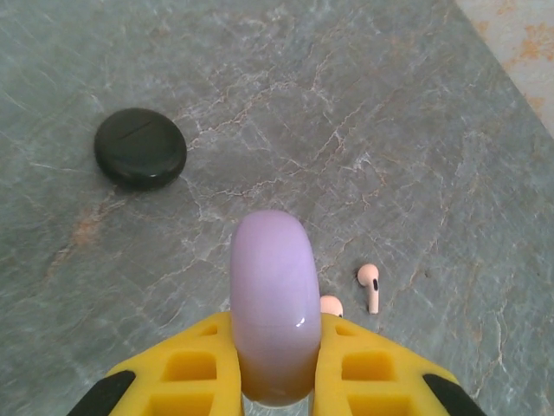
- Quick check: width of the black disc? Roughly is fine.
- Around 48 mm across.
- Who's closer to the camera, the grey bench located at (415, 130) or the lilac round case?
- Closer: the lilac round case
